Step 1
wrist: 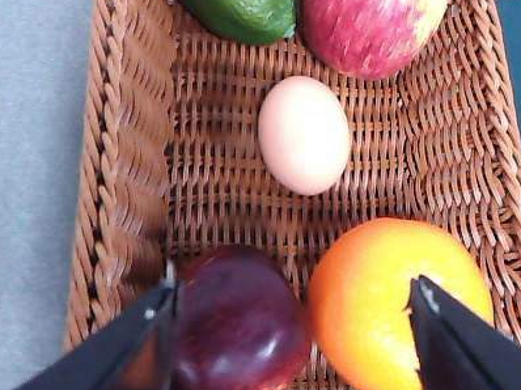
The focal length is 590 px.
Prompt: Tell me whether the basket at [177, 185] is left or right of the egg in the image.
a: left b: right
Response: a

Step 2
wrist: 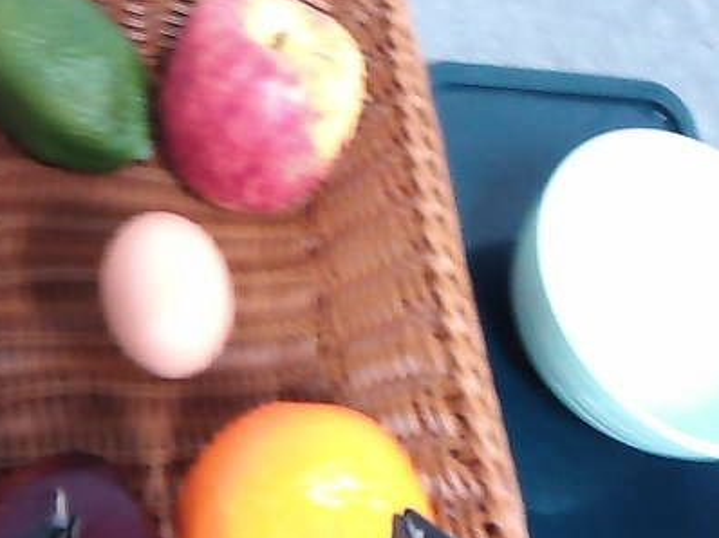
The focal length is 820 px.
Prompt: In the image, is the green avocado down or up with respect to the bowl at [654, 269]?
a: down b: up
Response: b

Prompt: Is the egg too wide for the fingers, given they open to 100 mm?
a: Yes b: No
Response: b

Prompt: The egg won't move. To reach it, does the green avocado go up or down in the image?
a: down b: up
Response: a

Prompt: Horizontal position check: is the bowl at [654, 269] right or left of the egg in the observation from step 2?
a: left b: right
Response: b

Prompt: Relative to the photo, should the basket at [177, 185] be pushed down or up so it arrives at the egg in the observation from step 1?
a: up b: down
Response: a

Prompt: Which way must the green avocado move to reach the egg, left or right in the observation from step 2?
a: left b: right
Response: b

